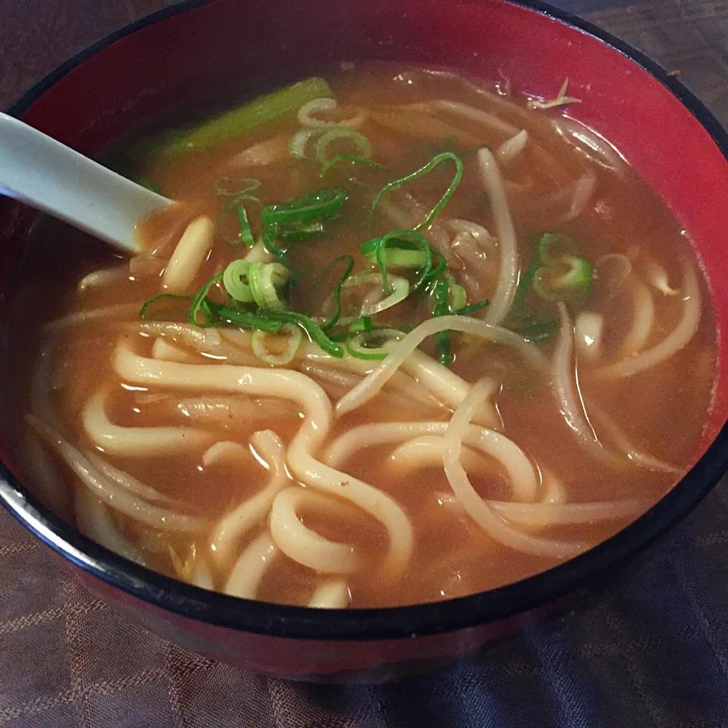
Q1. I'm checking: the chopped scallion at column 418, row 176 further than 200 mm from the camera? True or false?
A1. True.

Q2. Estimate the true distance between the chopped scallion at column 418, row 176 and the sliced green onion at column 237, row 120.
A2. Approx. 50 mm.

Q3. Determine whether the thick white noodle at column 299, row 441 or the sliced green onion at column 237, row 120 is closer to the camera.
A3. The thick white noodle.

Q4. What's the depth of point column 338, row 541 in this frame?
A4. Approx. 223 mm.

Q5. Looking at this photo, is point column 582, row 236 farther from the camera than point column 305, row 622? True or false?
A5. True.

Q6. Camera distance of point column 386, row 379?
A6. Approx. 239 mm.

